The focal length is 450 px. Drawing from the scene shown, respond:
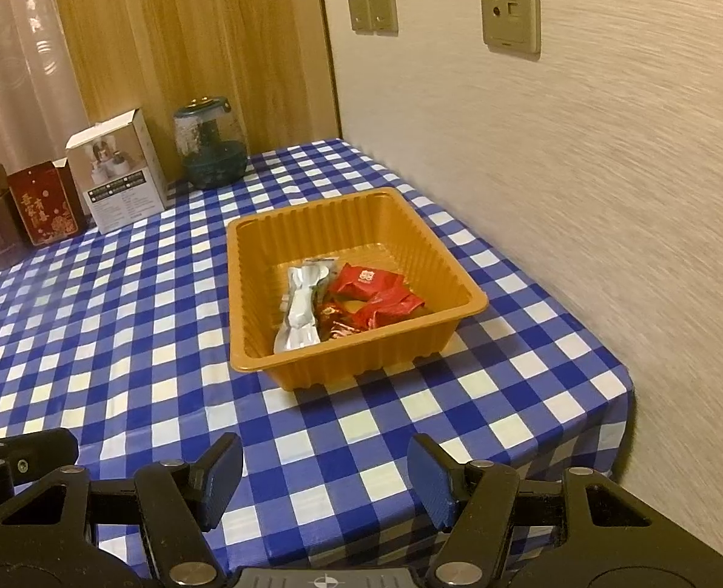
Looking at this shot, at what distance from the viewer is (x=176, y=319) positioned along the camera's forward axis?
0.496 m

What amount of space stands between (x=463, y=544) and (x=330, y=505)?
10.31 inches

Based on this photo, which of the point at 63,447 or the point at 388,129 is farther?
the point at 388,129

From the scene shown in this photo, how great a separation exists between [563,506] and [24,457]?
0.167 m

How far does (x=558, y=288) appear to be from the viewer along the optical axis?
454 millimetres

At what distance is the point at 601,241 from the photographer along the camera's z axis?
0.374m

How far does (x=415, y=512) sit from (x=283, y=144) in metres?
0.816

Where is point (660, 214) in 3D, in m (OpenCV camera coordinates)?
(0.237, -0.067, 0.299)

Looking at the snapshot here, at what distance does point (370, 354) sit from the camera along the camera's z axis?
14.84 inches

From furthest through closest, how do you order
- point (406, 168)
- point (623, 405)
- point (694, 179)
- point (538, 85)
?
point (406, 168)
point (538, 85)
point (623, 405)
point (694, 179)

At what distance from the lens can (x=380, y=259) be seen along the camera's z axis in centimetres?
54.8

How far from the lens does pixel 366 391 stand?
0.385m

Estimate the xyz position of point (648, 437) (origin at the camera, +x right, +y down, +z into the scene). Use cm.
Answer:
(27.8, 12.8, 35.4)

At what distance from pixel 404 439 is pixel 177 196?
670 mm

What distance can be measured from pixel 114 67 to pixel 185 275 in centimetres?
48.8

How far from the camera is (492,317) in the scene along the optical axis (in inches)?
17.50

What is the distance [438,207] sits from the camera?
639 millimetres

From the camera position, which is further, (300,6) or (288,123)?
(288,123)

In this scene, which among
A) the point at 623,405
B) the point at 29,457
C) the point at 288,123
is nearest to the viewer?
the point at 29,457

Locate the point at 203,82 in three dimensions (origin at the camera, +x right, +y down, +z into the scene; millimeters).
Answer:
(-300, -424, 786)

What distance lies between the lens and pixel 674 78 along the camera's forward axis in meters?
0.240

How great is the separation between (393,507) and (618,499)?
0.809ft

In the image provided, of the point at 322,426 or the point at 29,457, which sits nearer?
the point at 29,457
